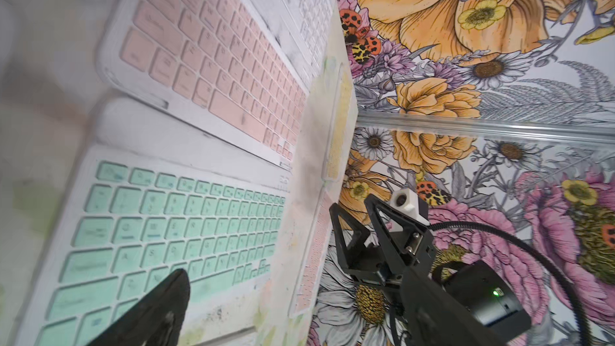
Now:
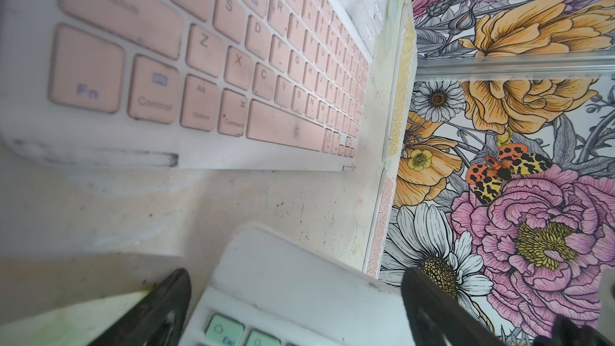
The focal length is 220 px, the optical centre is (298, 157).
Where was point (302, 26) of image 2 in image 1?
[252, 57]
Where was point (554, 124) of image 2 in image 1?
[451, 168]
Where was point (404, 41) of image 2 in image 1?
[341, 89]
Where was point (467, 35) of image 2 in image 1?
[391, 95]
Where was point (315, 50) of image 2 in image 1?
[261, 74]
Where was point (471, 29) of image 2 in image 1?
[393, 91]
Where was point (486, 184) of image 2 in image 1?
hidden
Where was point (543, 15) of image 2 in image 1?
[436, 88]
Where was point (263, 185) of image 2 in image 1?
[214, 146]
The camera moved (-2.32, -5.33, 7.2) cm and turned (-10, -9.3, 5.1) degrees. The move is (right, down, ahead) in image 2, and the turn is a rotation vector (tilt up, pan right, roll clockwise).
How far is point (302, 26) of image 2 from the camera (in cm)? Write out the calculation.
Match in image 1: (252, 57)
Lens distortion: small, but non-square pixels can throw off triangulation
Depth ≈ 13.4 cm
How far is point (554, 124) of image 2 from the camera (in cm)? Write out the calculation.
Match in image 1: (451, 168)
Lens distortion: small
With the camera's turn undone = (451, 168) rotated by (10, 9.3, -5.1) degrees = (513, 111)
Disparity in x = 513 - 554 = -41 px
Pixels from centre = 513 - 298 = 215 px
Depth = (focal length × move right - pixels from centre × move ahead) / disparity = (220 × (-2.32) - 215 × 7.2) / (-41) = (-510.4 - 1548) / (-41) = -2058.4 / (-41) = 50.2 cm
